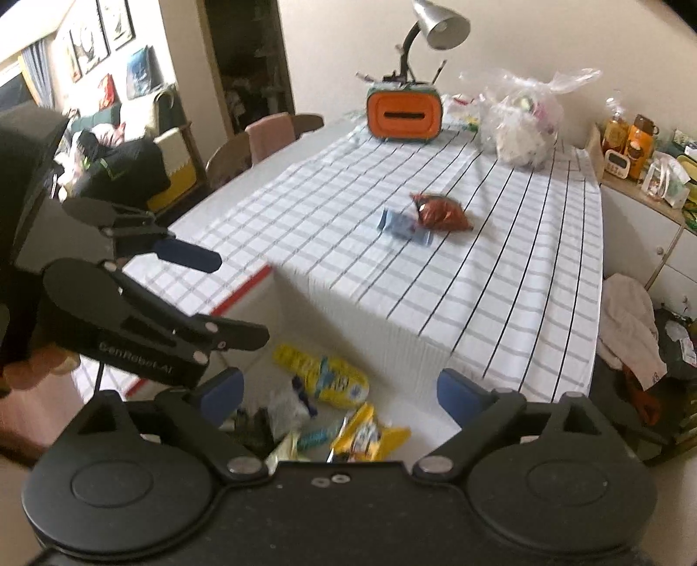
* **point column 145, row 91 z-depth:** 64in
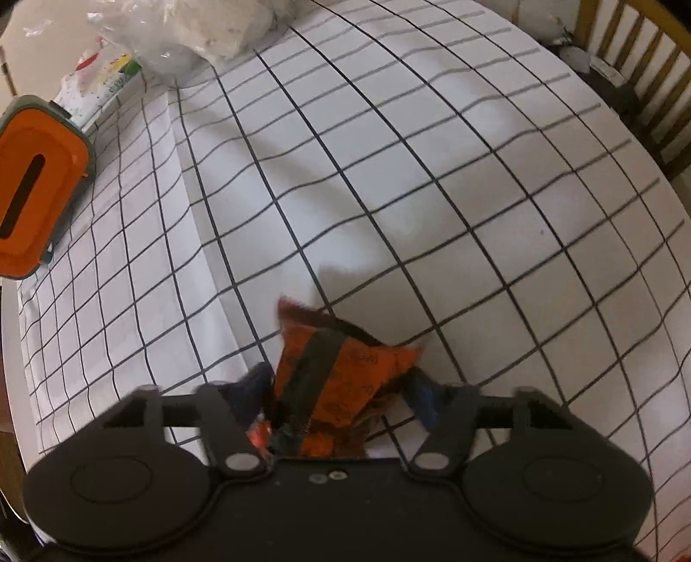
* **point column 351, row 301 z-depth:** 7in
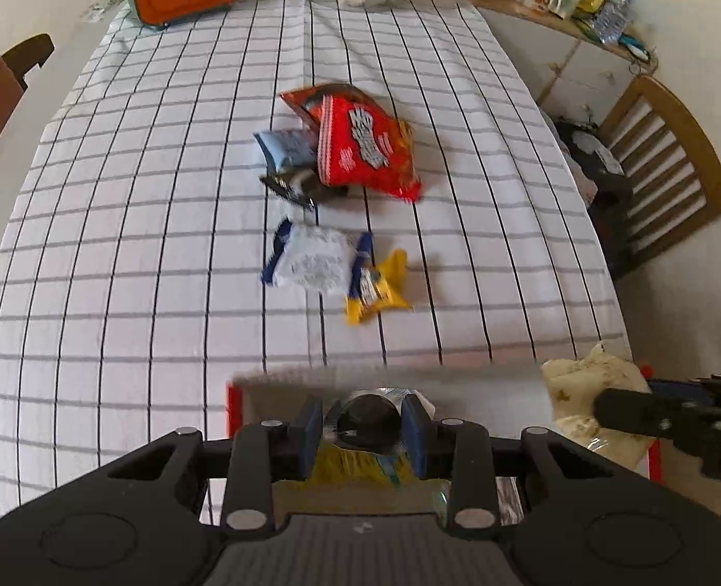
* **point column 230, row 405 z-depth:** 7in
